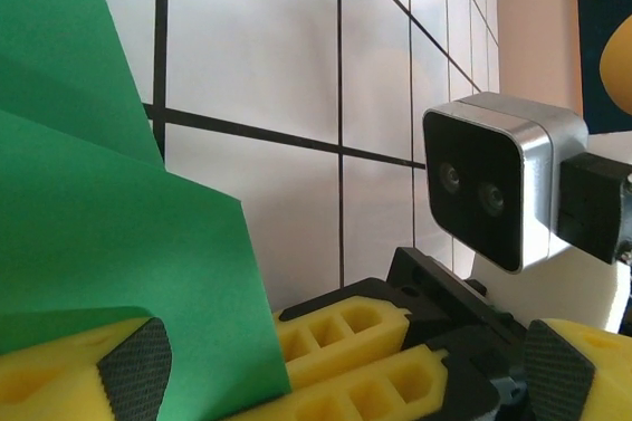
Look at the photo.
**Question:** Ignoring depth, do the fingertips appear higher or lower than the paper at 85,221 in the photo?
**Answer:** lower

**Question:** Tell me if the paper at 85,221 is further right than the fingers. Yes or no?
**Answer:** no

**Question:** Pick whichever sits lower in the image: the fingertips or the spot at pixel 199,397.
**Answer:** the spot at pixel 199,397

